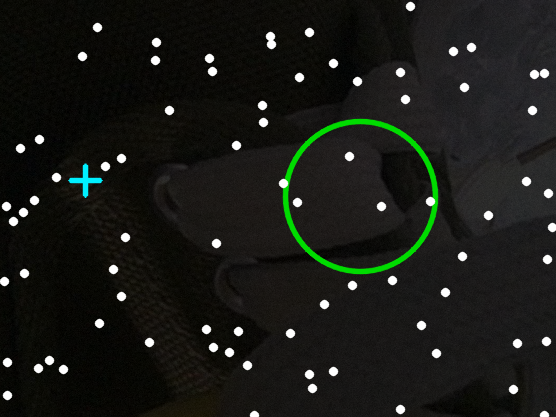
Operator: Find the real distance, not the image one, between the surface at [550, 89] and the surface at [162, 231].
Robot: about 8.5 inches
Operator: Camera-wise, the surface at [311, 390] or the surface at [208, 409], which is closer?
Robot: the surface at [311, 390]
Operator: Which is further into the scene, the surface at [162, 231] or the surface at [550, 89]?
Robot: the surface at [550, 89]
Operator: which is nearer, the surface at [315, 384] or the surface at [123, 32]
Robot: the surface at [315, 384]
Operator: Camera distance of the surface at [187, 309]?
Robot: about 3.6 inches
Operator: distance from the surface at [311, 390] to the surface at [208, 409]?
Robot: about 1.0 inches
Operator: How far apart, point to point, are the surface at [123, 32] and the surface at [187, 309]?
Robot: about 1.3 inches
